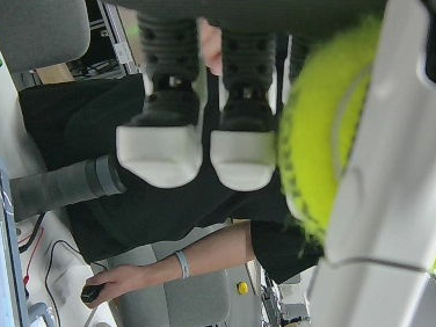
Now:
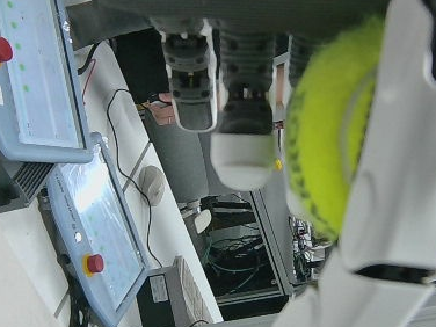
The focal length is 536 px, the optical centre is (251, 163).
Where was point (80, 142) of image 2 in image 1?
out of view
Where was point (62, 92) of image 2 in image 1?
[1, 280]
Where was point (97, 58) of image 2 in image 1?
[47, 222]
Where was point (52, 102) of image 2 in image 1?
out of view
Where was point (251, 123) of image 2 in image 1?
moved
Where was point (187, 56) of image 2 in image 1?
moved
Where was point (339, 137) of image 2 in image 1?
moved
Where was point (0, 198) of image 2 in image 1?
out of view
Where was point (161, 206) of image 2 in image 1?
out of view
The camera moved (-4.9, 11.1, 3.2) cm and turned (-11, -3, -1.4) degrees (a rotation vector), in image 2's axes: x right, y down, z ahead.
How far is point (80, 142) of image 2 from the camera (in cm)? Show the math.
Match in image 1: out of view, so can't triangulate
Depth ~ 79.3 cm
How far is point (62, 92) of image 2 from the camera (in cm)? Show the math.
Match in image 1: (1, 280)
Lens distortion: small
Corrected for the turn = (1, 280) rotated by (11, 3, 1.4) degrees = (38, 168)
Shift in y = 168 - 92 = 76 px
Pixels from centre = 168 - 163 = 5 px
Depth = (focal length * move down - pixels from centre * move ahead) / shift = (536 * 11.1 - 5 * 3.2) / 76 = (5949.6 - 16) / 76 = 5933.6 / 76 = 78.1 cm
